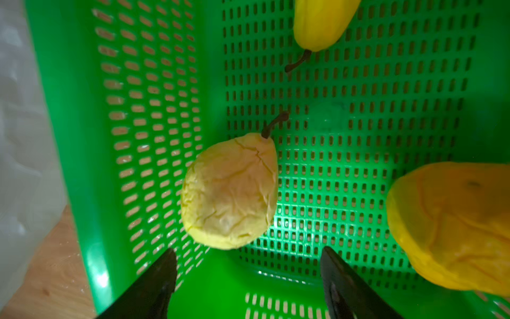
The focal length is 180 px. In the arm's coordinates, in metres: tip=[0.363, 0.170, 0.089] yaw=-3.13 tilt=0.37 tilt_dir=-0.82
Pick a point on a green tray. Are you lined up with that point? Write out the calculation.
Green tray: at (165, 78)
Where the gripper would land: (256, 240)
Error right in the picture: about -0.067 m
Error up in the picture: about 0.093 m
Picture right, in the arm's axes = (cos(yaw), sin(yaw)) = (cos(-3.13), sin(-3.13)) = (-1.000, -0.012)
Picture up, in the arm's axes = (-sin(yaw), cos(yaw)) = (0.012, -1.000)
Move = error right * picture right + error up * picture up = -0.067 * (-1.000, -0.012) + 0.093 * (0.012, -1.000) = (0.068, -0.092) m
Goal = tip + move = (0.363, 0.170) + (0.068, -0.092) = (0.431, 0.078) m
Length of the move = sqrt(0.068^2 + (-0.092)^2) = 0.114 m
Lined up (within 0.02 m)? 0.114 >= 0.02, so no
